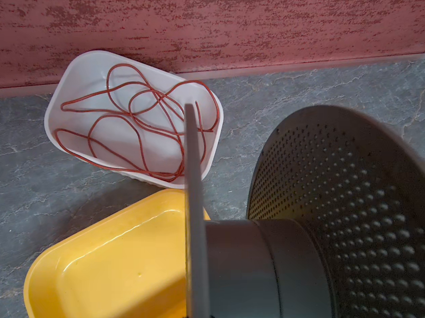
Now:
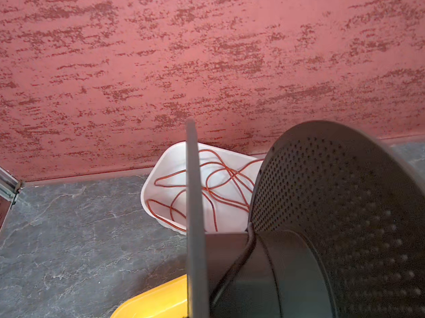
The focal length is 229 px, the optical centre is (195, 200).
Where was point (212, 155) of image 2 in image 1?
[133, 72]
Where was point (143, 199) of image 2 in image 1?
[48, 129]
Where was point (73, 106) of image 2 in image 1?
out of view
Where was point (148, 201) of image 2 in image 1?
[57, 131]
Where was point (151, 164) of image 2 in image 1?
[56, 80]
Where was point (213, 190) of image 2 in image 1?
[138, 116]
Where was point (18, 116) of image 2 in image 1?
out of view
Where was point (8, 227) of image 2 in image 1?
out of view
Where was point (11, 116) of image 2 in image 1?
out of view
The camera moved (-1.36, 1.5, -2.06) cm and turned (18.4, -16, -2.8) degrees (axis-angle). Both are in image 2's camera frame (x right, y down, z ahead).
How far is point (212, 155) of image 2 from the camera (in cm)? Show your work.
Match in image 1: (133, 72)
Lens distortion: small, but non-square pixels can throw off triangulation
Estimated depth ≈ 43.5 cm
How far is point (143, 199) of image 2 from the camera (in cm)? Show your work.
Match in image 1: (48, 129)
Lens distortion: small, but non-square pixels can throw off triangulation
Estimated depth ≈ 39.4 cm
